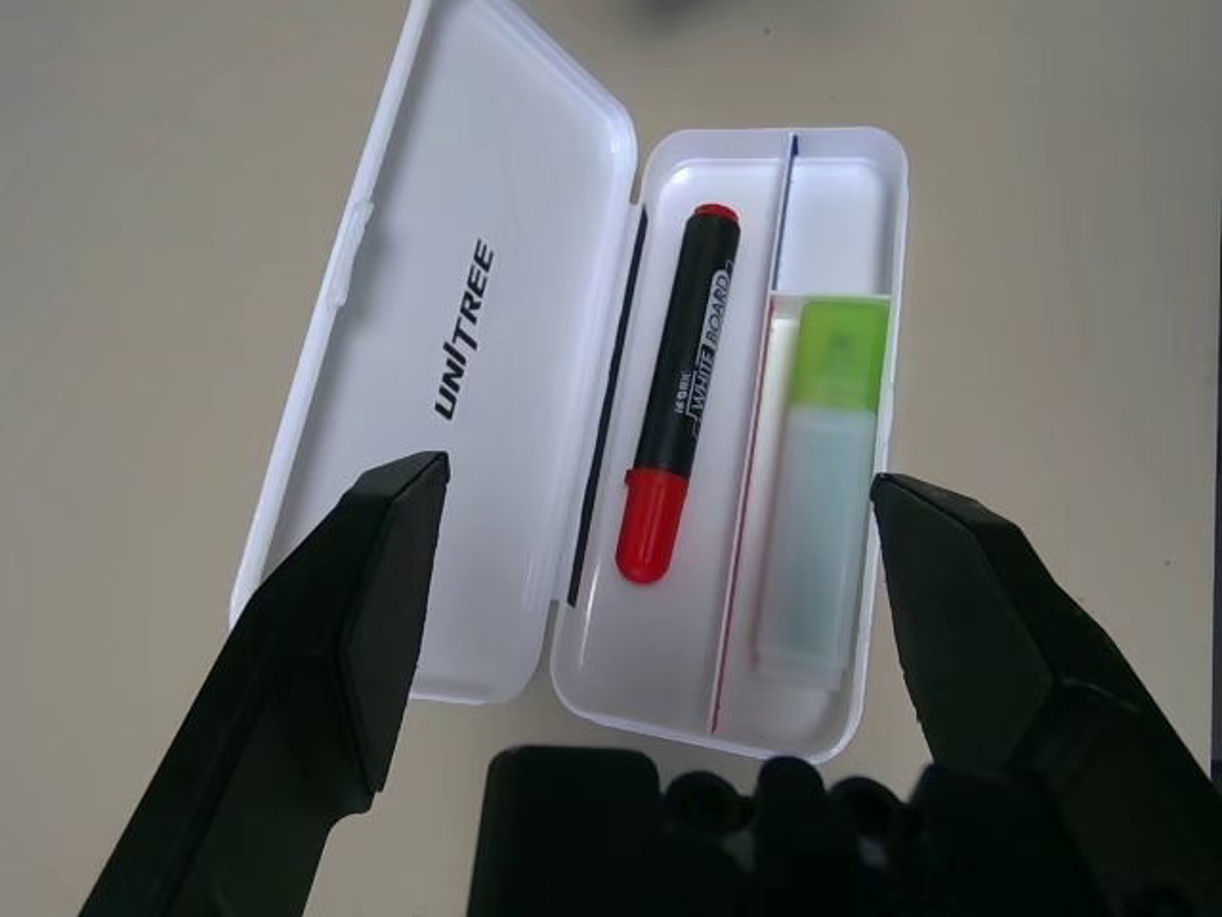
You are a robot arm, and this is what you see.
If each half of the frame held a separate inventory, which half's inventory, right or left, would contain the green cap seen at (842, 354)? right
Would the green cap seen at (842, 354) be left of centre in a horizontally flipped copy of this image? yes
